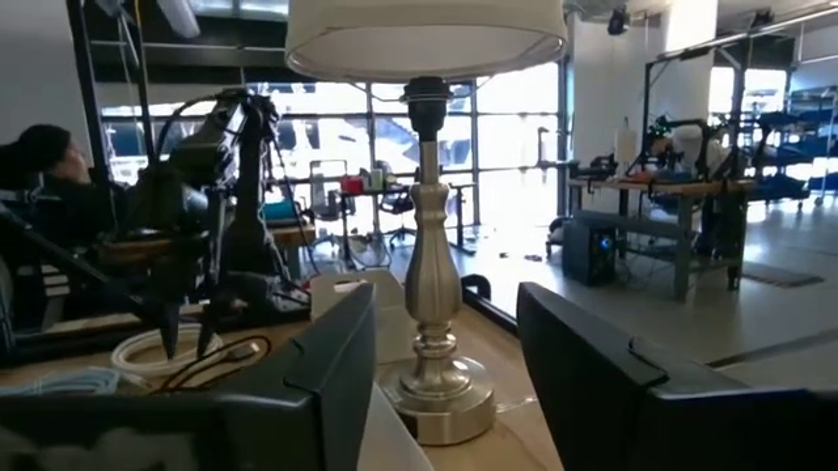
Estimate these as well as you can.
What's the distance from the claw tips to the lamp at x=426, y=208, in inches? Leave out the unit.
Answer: 12.4
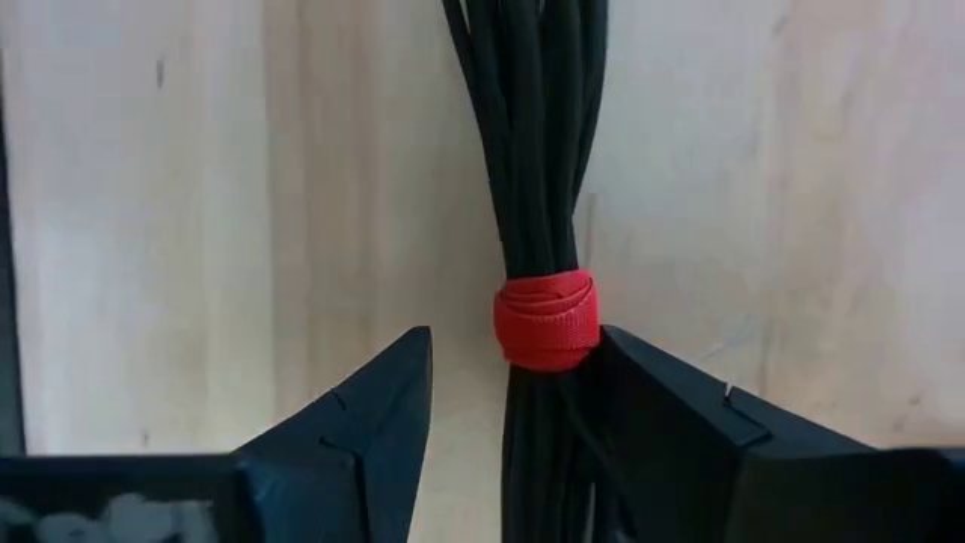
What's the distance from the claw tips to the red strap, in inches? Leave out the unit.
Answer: 0.5
